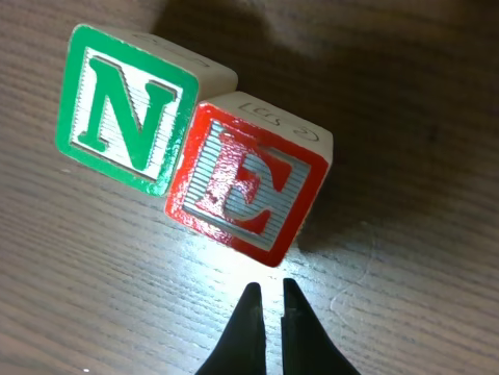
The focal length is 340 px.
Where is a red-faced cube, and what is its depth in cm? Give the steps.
Pixel: (257, 154)
Endpoints: (186, 144), (311, 204)
Size in pixels = √((311 - 186)² + (204 - 144)²) = 139 px
True size ≈ 2.9 cm
Depth = focal length · true size / size in pixels = 340 · 2.9 / 139 = 7.1 cm
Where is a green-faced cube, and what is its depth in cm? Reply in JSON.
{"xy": [138, 79], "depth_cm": 7.0}
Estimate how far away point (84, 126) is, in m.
0.075
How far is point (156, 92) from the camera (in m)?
0.069
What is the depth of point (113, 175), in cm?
7.8
